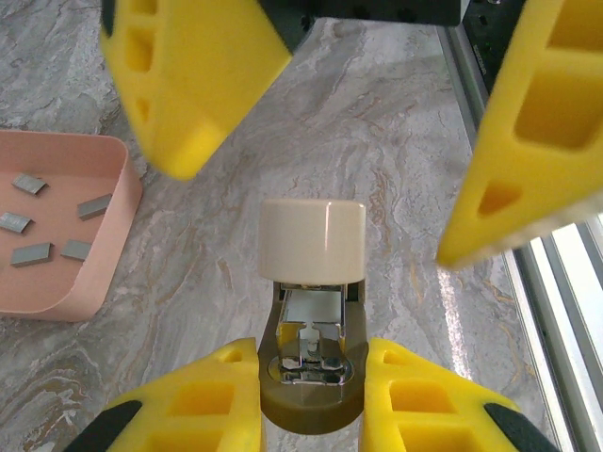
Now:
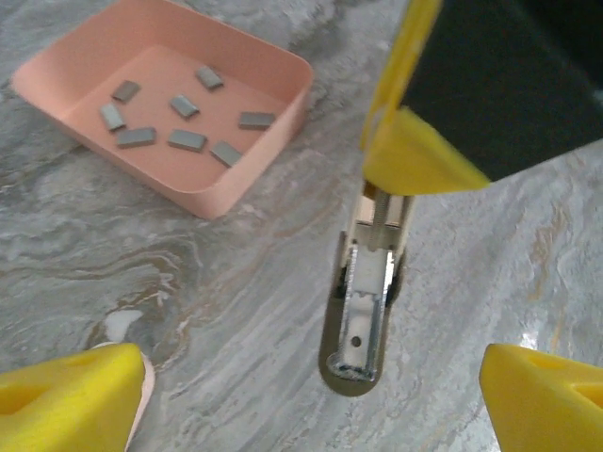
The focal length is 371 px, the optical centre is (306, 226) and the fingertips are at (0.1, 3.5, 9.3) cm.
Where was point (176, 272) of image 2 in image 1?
[75, 384]
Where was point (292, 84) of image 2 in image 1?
[114, 160]
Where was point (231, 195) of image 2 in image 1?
[98, 287]
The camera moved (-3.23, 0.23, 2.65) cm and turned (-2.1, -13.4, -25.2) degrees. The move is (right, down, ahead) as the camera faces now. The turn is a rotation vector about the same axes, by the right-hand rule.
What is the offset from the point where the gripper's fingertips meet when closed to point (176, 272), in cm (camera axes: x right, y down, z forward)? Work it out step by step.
Match in image 1: (75, 384)
Lens distortion: small, but there's too little parallax to triangulate reliably
Depth ≈ 23.0 cm
Right of the camera = (x − centre x) × depth ÷ focal length = (176 − 306) × 23.0 ÷ 371 = -8.1 cm
Down from the camera = (y − centre y) × depth ÷ focal length = (272 − 226) × 23.0 ÷ 371 = 2.9 cm
From the fingertips = (right, down, depth) − fingertips = (-8.1, 2.9, 23.0) − (0.1, 3.5, 9.3) = (-8.2, -0.6, 13.7) cm
If I closed now, would that point be between the fingertips? no
